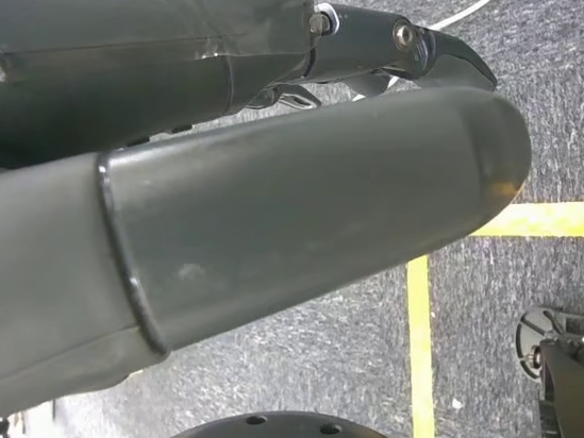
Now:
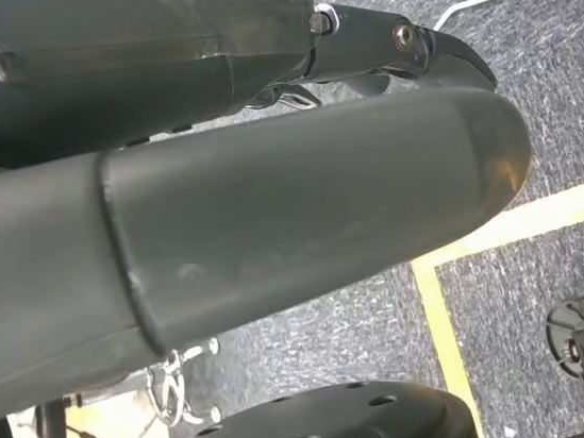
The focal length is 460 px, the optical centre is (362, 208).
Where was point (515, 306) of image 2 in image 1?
[494, 296]
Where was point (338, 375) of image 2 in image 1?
[311, 310]
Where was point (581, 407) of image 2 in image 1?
[528, 402]
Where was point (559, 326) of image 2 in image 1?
[529, 328]
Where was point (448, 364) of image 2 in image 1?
[416, 329]
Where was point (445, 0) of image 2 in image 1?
out of view
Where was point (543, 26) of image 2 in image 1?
out of view
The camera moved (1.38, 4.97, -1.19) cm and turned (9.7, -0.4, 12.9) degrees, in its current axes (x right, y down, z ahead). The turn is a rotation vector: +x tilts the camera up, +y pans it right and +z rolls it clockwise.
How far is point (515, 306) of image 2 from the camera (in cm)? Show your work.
Match in image 1: (494, 296)
Lens distortion: small
Without the rotation = (494, 296) rotated by (-9.7, 0.4, -12.9) degrees = (529, 346)
Shift in y = 346 - 306 = 40 px
Pixels from centre = 346 - 208 = 138 px
Depth = (focal length * move down - pixels from centre * move ahead) / shift = (460 * 4.97 - 138 * (-1.19)) / 40 = (2286.2 - (-164.22)) / 40 = 2450.42 / 40 = 61.3 cm
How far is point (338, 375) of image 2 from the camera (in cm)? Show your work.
Match in image 1: (311, 310)
Lens distortion: small
Without the rotation = (311, 310) rotated by (-9.7, 0.4, -12.9) degrees = (346, 404)
Shift in y = 404 - 375 = 29 px
Pixels from centre = 404 - 208 = 196 px
Depth = (focal length * move down - pixels from centre * move ahead) / shift = (460 * 4.97 - 196 * (-1.19)) / 29 = (2286.2 - (-233.24)) / 29 = 2519.44 / 29 = 86.9 cm
